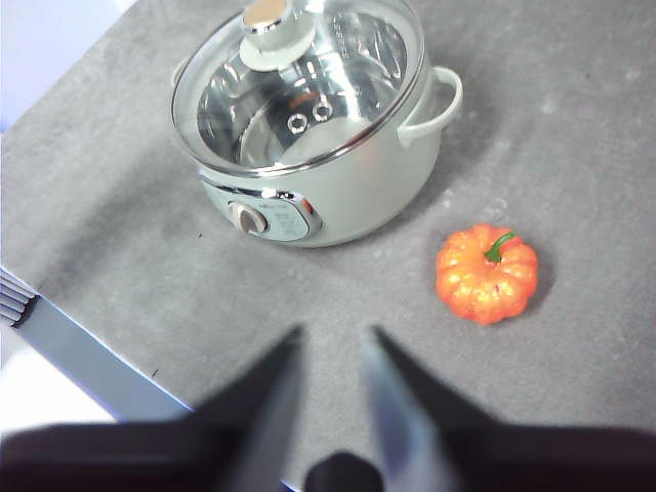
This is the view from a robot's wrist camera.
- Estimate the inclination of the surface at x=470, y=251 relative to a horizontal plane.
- around 3 deg
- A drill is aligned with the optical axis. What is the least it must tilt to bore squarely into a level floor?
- around 35 deg
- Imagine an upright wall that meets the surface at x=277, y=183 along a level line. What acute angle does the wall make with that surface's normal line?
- around 81 deg
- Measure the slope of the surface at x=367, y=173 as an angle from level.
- around 88 deg
